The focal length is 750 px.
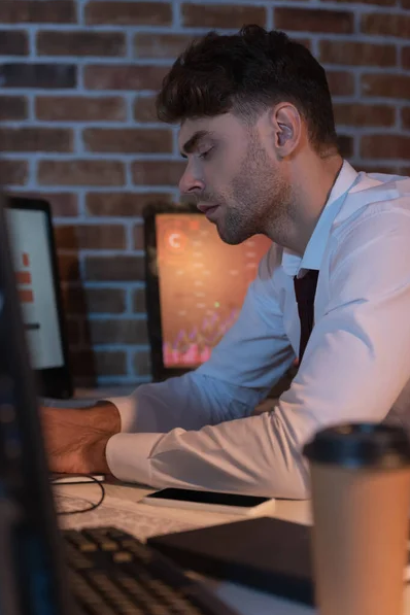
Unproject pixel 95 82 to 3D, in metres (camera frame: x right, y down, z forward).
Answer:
(-0.29, -0.60, 2.03)

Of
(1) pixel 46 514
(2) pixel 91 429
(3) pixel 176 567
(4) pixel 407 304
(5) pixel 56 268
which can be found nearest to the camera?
(1) pixel 46 514

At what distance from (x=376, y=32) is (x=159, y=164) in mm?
716

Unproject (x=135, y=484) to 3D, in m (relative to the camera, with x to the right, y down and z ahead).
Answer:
(-0.10, 0.27, 1.13)

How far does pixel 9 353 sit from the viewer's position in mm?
338

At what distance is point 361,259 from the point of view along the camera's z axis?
1191mm

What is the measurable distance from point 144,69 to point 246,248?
56cm

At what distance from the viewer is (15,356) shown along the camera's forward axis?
13.3 inches

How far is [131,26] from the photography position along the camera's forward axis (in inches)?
79.7

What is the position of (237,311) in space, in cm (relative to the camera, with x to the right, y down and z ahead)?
(8, 1, 197)

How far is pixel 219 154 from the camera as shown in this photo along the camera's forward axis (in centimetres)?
150

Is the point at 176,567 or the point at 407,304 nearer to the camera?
the point at 176,567

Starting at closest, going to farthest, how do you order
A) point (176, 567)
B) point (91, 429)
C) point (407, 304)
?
point (176, 567)
point (407, 304)
point (91, 429)

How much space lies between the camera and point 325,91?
1597 mm

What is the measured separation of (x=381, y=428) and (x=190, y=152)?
1133mm

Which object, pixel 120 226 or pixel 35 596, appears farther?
pixel 120 226

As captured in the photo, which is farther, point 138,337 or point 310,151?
point 138,337

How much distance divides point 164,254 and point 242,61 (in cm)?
60

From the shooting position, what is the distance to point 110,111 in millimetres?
2037

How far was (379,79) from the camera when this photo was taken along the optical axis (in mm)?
2125

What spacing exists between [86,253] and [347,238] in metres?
0.96

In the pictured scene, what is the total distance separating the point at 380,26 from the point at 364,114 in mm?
250

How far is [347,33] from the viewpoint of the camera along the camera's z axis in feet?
6.86
